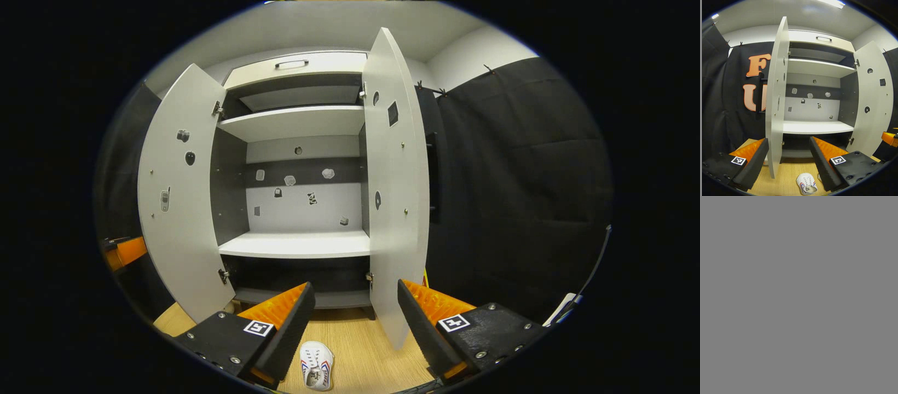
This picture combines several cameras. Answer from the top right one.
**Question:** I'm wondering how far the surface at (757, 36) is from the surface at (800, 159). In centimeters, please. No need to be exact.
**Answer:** Best guess: 184cm.

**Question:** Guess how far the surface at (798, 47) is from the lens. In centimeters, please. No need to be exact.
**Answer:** The camera is 61cm from the surface at (798, 47).

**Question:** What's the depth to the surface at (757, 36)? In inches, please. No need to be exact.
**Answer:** The surface at (757, 36) sits about 36in away.

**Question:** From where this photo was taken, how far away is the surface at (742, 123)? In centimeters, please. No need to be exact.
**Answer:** The surface at (742, 123) sits about 81cm away.

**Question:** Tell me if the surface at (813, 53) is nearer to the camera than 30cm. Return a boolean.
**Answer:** False

